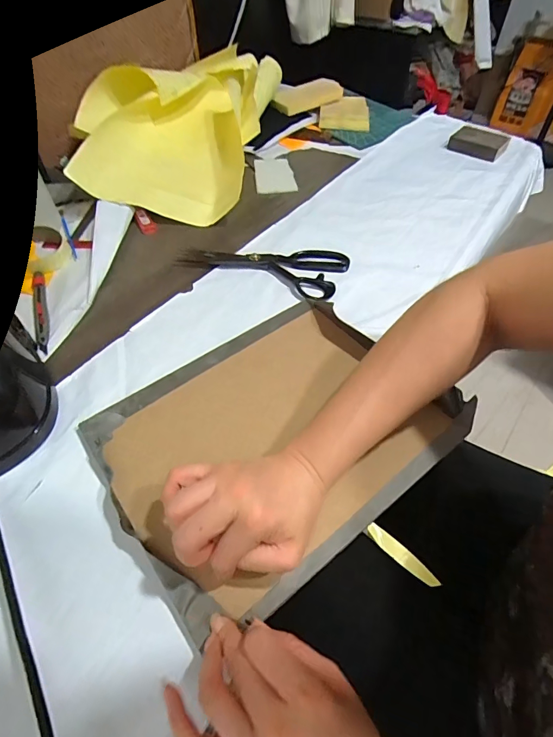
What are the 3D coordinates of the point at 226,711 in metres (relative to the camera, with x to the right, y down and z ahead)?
(-0.028, 0.197, 0.228)

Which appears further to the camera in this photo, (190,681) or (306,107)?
(306,107)

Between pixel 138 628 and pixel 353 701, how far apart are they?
6.45 inches

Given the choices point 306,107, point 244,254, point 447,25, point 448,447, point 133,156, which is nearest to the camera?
point 448,447

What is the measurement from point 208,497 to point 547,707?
22.4 cm

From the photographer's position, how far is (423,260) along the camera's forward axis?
57.7cm

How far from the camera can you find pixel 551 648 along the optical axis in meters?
0.226

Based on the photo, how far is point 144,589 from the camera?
32.2 centimetres

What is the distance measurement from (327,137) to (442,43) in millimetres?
816

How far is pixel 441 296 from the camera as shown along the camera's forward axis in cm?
34.6

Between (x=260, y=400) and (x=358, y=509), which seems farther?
(x=260, y=400)

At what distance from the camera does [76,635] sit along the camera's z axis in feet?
0.983

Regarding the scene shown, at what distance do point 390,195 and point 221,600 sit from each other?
0.648 m

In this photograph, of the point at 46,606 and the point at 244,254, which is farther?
the point at 244,254

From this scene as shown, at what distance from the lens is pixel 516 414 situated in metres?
1.242

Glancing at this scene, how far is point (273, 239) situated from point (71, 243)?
1.004 feet

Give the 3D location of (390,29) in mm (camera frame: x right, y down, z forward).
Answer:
(326, -967, 1127)

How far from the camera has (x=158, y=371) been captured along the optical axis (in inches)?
18.66

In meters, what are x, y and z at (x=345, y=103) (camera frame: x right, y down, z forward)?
(0.155, -0.590, 0.882)

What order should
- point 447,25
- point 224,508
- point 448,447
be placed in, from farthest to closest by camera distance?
point 447,25, point 448,447, point 224,508

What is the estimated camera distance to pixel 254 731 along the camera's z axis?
218 mm

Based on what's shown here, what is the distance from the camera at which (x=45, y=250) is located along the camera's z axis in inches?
23.97

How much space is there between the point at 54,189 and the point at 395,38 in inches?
43.70
